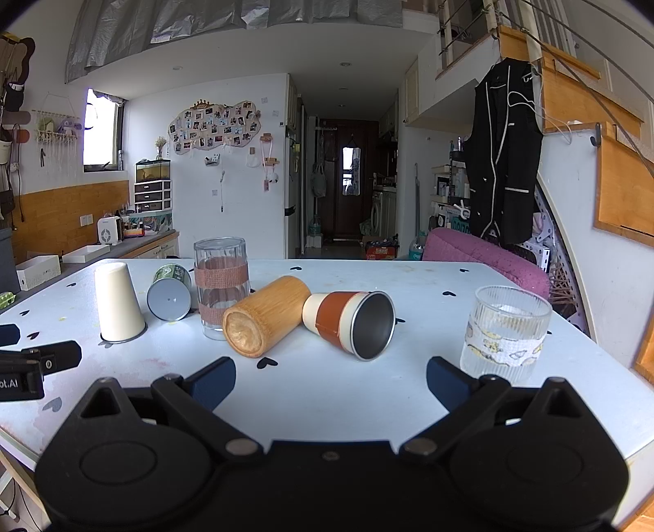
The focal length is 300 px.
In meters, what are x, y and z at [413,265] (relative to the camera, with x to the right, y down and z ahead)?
(0.200, -0.047, 0.749)

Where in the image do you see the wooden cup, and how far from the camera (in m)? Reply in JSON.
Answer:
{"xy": [266, 315], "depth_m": 0.343}

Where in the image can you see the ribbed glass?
(505, 332)

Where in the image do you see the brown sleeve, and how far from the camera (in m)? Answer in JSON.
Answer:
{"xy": [332, 318], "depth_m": 0.351}

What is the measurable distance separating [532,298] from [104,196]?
3061mm

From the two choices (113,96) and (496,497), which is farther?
(113,96)

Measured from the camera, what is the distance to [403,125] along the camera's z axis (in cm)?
236.6

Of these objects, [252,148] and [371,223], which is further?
[371,223]

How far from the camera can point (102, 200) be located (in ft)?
6.859

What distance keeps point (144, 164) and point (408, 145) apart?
241.3 cm

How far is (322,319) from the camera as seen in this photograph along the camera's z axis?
1.192ft

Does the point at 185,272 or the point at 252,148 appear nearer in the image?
the point at 185,272

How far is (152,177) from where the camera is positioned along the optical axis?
91.34 inches

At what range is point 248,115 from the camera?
231.3 centimetres

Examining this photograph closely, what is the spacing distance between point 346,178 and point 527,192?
3.928 meters

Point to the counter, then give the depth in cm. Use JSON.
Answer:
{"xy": [327, 393], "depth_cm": 29.7}

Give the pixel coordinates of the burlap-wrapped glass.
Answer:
[222, 287]

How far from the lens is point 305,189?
150.13 inches

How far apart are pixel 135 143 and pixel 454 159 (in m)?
2.876

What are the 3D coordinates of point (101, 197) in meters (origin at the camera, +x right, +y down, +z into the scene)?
(-2.097, -0.776, 2.066)

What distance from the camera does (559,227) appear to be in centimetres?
63.7

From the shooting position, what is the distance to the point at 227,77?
2.158 meters
